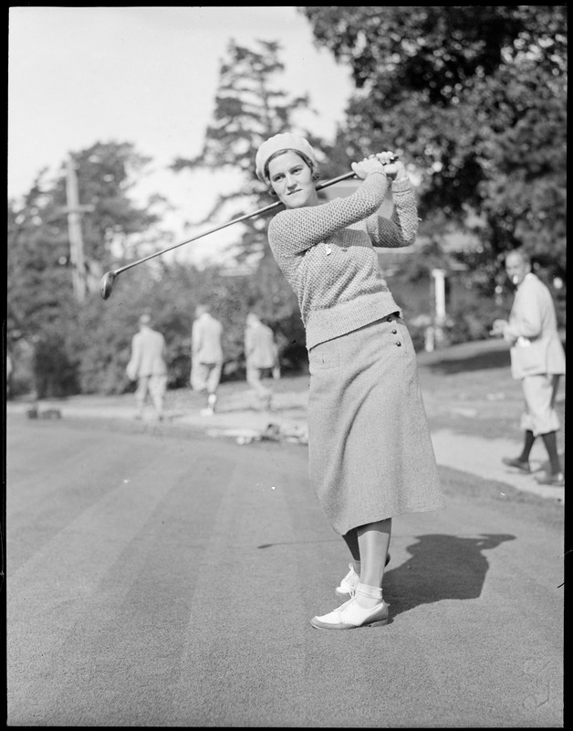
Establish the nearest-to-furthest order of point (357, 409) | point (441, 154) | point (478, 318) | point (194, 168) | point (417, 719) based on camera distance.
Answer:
point (417, 719) → point (357, 409) → point (441, 154) → point (194, 168) → point (478, 318)

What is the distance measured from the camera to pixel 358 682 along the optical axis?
3400mm

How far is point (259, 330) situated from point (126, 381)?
36.7ft

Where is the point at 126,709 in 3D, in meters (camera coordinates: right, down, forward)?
(-0.48, 1.03, 3.15)

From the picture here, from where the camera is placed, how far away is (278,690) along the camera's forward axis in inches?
131

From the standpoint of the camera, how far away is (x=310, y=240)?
4.16 m

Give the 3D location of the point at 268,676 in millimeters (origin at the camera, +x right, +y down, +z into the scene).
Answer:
(-59, 1024, 3467)

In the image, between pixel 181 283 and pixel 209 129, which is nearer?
pixel 181 283

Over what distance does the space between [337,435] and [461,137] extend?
62.0ft

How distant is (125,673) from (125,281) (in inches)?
980

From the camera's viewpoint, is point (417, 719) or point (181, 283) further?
point (181, 283)

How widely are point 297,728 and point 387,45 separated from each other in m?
21.7

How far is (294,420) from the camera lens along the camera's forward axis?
571 inches

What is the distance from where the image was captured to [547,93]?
21.4 m

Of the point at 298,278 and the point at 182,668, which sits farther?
the point at 298,278

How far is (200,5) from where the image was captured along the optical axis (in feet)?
10.2

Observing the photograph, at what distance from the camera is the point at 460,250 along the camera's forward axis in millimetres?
29188

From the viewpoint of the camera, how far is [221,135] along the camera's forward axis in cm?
3375

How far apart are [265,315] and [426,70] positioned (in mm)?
6802

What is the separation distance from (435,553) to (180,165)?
26.9 metres

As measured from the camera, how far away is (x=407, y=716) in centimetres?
306

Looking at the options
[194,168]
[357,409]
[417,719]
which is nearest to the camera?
[417,719]

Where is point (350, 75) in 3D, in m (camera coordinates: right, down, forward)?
(1.50, -6.75, 24.50)
